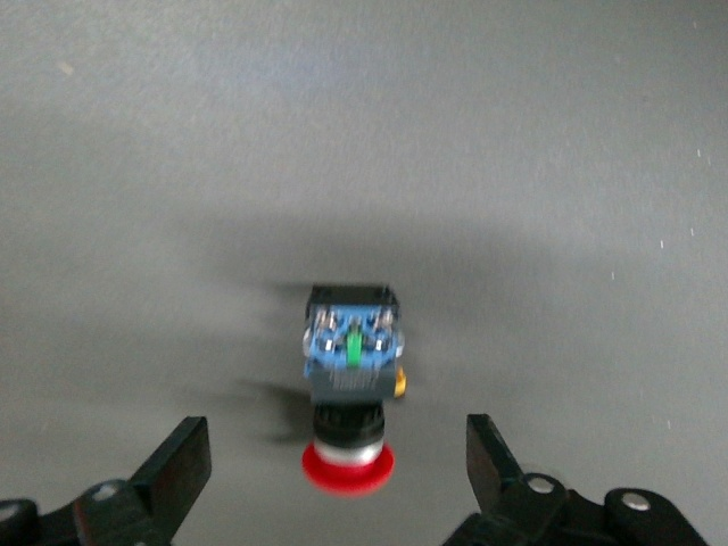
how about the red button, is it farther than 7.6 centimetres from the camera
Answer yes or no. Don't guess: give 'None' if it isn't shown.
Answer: Yes
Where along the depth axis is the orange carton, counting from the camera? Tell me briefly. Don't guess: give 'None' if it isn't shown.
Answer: None
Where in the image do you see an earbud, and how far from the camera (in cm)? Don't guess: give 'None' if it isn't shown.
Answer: None
